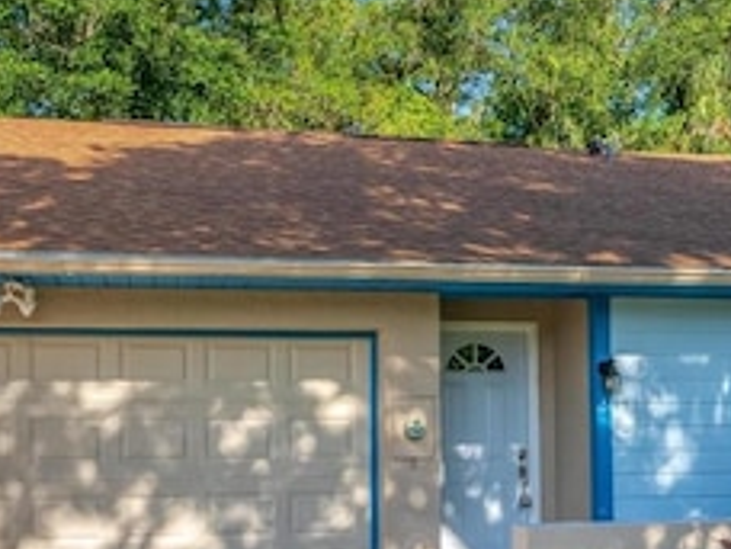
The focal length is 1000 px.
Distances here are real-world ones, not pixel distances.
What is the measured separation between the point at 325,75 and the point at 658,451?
14.9m

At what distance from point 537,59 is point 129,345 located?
55.3 feet

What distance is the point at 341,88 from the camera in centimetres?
2032

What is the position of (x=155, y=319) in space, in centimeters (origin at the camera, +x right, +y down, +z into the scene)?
(-150, 34, 711)

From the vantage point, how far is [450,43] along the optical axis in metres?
23.6

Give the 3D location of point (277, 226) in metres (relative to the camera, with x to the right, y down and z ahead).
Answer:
(-0.65, -0.32, 7.41)

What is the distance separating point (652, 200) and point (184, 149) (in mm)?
4473

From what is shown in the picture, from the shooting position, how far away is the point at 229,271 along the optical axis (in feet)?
21.6

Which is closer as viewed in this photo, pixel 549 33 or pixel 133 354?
pixel 133 354

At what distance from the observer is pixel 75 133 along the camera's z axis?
402 inches

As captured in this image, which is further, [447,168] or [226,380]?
[447,168]

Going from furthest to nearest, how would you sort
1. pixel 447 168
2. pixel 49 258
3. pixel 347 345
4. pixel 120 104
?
1. pixel 120 104
2. pixel 447 168
3. pixel 347 345
4. pixel 49 258

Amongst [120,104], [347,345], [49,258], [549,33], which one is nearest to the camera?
[49,258]

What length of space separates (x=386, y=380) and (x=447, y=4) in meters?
17.9

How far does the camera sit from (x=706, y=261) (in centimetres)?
752

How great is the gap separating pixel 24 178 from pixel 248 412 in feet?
9.07

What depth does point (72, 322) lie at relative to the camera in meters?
6.98

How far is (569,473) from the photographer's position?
805 cm

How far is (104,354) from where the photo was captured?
23.2 ft

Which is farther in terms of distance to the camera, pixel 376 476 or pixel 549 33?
pixel 549 33

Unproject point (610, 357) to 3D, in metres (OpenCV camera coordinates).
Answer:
(1.91, 0.67, 7.79)

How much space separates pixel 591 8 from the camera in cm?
2500

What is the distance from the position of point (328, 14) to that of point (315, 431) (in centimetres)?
1673
